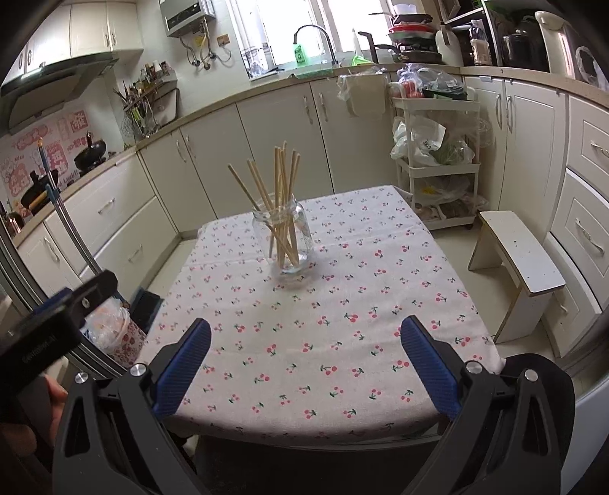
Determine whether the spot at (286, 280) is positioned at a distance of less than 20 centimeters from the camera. No
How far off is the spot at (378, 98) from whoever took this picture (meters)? 0.764 meters
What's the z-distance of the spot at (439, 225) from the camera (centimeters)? 96.1 centimeters
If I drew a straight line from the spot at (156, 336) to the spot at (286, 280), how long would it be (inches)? 9.9 inches
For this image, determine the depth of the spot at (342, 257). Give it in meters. 0.389 meters
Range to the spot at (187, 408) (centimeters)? 21.9 centimeters
